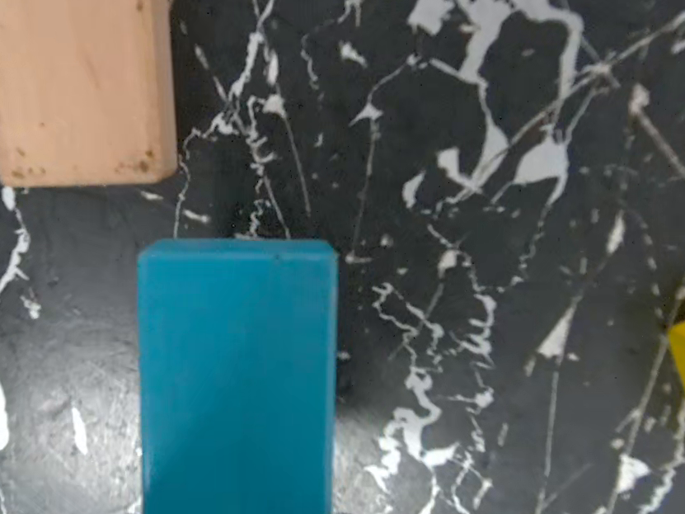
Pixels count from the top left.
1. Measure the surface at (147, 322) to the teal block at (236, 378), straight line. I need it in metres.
0.014 m
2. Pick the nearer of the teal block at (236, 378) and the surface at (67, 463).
the teal block at (236, 378)
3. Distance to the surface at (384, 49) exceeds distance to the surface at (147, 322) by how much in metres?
0.036 m
